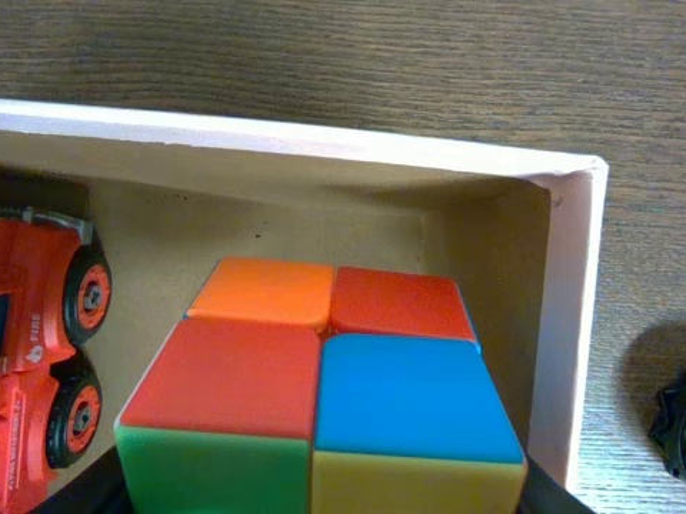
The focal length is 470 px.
How long would a straight line from the spot at [582, 249] to the spot at [5, 344] be? I need it in centimeters. Just the number.
=> 14.3
Taking depth into account, what's the distance between the spot at [50, 137] and the spot at [475, 32]? I need it in centimeters. Just the number.
=> 16.2
Can you tell me whether the spot at [50, 137] or the spot at [638, 381] is closer to the camera?
=> spot at [50, 137]
How far back from the lens is the spot at [5, 344]? I need it in centimeters. Just the number.
=> 12.0
The spot at [475, 32] is how far from the camera? I need it in centimeters. Just the number.
=> 18.5
Along the viewing direction, how far away is the spot at [379, 77]? I need it in centimeters. Just the number.
=> 18.2
Looking at this photo, is the spot at [37, 460] farther from the camera than the spot at [582, 249]? Yes or no?
=> yes
